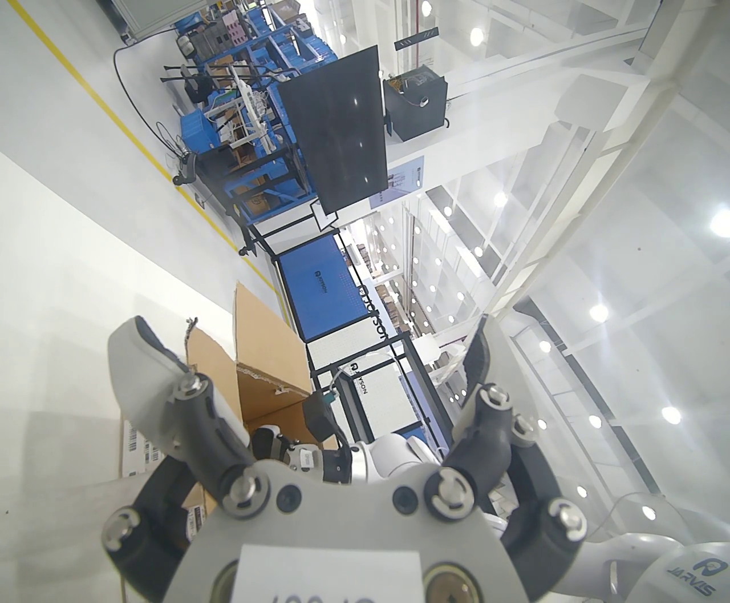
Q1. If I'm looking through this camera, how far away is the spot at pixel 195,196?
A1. about 2.45 metres

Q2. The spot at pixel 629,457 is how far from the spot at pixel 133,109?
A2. about 12.29 metres

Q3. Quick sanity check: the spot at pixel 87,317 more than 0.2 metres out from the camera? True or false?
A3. true

